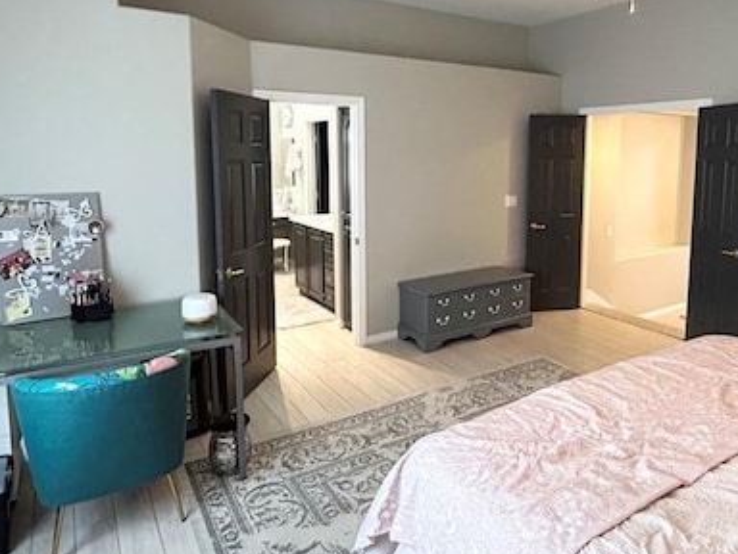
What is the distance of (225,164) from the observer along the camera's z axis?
345cm

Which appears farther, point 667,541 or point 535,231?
point 535,231

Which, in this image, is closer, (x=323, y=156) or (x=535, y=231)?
(x=535, y=231)

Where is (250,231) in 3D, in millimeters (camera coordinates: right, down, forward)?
(-793, -338, 3860)

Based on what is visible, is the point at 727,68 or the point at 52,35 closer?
the point at 52,35

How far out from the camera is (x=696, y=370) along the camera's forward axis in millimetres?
2330

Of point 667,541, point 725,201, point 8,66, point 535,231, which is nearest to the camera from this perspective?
point 667,541

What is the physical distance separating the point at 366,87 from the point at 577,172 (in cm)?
245

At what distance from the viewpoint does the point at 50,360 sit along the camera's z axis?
2.63 metres

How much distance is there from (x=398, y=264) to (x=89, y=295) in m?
2.55

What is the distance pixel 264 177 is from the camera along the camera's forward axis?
3.98 meters

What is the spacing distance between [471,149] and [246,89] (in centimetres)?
222

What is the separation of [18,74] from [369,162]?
2492 mm

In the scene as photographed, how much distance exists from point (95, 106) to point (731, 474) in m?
3.33

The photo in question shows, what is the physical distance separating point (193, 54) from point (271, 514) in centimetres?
253

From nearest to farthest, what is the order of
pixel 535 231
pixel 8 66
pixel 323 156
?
pixel 8 66, pixel 535 231, pixel 323 156

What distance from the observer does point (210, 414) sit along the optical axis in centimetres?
360

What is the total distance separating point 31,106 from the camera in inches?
115

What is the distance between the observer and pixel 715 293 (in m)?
4.07

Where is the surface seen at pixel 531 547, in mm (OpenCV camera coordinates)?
(426, 681, 1449)

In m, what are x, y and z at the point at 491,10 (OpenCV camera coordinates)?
(1.21, -2.64, 4.98)

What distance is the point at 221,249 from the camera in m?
3.52

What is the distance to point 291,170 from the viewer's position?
25.8 feet
